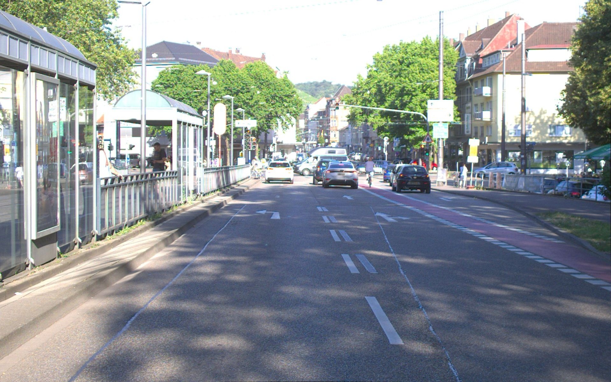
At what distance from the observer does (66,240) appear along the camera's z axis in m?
13.6

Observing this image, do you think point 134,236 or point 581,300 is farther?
point 134,236

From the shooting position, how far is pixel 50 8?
79741 mm

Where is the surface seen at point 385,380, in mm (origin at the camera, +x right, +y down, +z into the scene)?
(578, 1358, 7717)

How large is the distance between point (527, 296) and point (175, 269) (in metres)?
5.00

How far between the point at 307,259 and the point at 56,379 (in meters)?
9.47

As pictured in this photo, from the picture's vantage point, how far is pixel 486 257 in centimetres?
1743

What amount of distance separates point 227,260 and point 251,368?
827 centimetres

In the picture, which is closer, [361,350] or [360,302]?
[361,350]

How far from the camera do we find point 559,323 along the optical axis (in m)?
10.5

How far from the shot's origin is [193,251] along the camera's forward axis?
17959 mm

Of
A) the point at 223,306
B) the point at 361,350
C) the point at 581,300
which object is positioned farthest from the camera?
the point at 581,300

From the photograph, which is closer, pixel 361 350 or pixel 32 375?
pixel 32 375

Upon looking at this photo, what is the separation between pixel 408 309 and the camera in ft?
37.4

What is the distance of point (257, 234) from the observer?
71.1 feet

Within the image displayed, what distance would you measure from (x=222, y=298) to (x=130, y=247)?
5.12m

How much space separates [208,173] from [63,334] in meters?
25.5

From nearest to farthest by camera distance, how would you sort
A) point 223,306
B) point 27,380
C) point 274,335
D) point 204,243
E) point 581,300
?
point 27,380, point 274,335, point 223,306, point 581,300, point 204,243

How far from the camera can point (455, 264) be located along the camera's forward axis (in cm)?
1622

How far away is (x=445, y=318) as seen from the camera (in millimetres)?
10845

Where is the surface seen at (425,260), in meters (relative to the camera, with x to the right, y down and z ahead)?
(1.88, 1.12, 16.73)

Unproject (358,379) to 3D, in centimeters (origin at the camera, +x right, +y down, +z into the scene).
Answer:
(39, 135, 771)

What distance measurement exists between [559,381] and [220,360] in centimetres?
255
